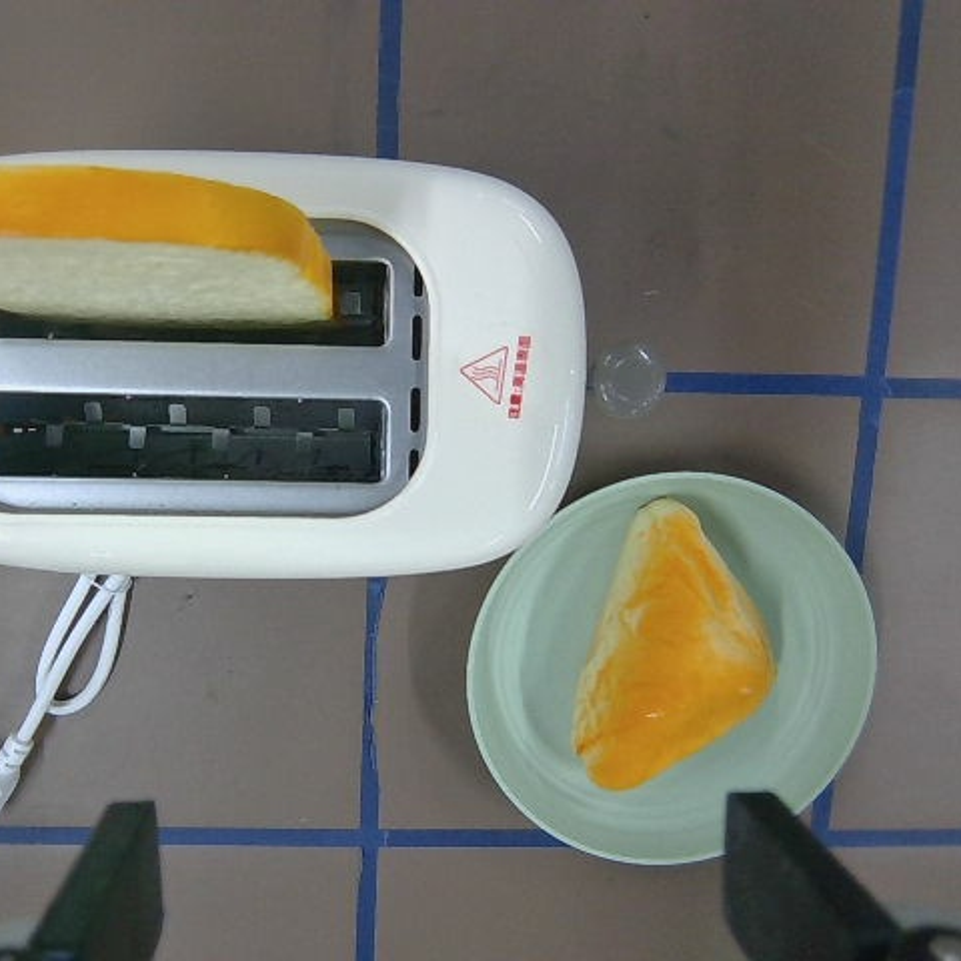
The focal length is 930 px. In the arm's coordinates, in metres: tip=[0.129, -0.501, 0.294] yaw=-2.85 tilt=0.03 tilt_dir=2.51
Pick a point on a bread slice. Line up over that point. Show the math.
Bread slice: pixel (679, 665)
Where the gripper would land: (383, 529)
Gap right in the image ≈ 0.132 m
Gap up in the image ≈ -0.056 m
Image right, in the arm's axes = (cos(yaw), sin(yaw)) = (cos(-2.85), sin(-2.85)) = (-0.958, -0.287)
Image up, in the arm's axes = (-sin(yaw), cos(yaw)) = (0.287, -0.958)
Move = gap right · image right + gap up · image up = 0.132 · (-0.958, -0.287) + (-0.056) · (0.287, -0.958) = (-0.143, 0.016) m
New position = tip + move = (0.129, -0.501) + (-0.143, 0.016) = (-0.014, -0.485) m
Distance to move = √((-0.143)² + 0.016²) = 0.144 m
Already lined up (within 0.02 m)? 0.144 ≥ 0.02, so no
